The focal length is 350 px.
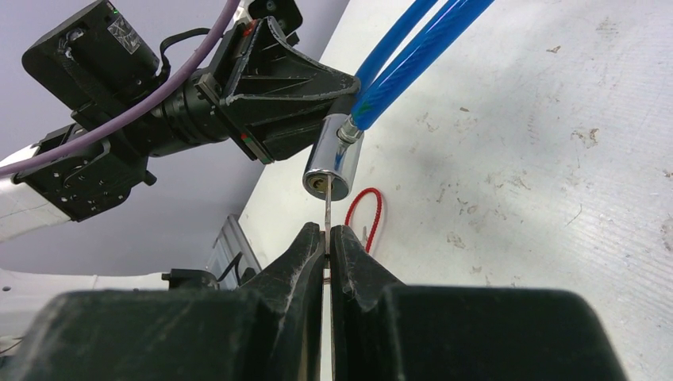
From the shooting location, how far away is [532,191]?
0.28m

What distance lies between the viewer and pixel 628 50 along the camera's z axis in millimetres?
260

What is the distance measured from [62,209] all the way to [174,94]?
0.14m

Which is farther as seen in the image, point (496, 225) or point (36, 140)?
point (36, 140)

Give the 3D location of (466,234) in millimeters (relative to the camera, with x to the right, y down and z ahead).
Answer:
(121, 41, 315)

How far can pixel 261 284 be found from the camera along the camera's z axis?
0.08 m

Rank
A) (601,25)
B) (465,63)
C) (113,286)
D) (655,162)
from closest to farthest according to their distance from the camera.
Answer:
(655,162)
(601,25)
(465,63)
(113,286)

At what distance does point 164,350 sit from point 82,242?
0.77 meters

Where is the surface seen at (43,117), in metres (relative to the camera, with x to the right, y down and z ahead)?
(-0.465, -0.116, 0.543)

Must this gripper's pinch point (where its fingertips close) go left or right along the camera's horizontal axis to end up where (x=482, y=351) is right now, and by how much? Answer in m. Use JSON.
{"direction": "right", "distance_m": 0.016}

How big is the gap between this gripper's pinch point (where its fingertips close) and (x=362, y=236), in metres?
0.28

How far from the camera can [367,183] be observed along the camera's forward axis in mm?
448

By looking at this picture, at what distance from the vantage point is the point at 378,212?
0.40 meters

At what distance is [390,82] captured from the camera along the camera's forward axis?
0.462ft

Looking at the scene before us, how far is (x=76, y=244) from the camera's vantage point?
0.64 meters

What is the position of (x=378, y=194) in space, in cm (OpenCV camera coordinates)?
(5.3, 0.6, 41.5)

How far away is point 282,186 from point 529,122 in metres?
0.43

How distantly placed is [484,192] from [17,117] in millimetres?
676

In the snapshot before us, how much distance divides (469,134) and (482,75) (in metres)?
0.07

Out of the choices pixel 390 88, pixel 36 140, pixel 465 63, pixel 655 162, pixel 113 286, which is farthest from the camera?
pixel 36 140

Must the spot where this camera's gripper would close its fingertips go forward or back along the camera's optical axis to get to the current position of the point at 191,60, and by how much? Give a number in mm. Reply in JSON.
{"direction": "forward", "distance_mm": 89}

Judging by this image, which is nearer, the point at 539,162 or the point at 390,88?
the point at 390,88

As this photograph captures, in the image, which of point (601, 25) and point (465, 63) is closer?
point (601, 25)

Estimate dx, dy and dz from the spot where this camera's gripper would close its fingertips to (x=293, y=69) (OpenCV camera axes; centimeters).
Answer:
(-2.5, -10.1, 8.7)

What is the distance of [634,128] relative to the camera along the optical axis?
9.48 inches

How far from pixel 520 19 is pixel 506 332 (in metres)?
0.40

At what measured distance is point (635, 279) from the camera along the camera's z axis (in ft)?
0.70
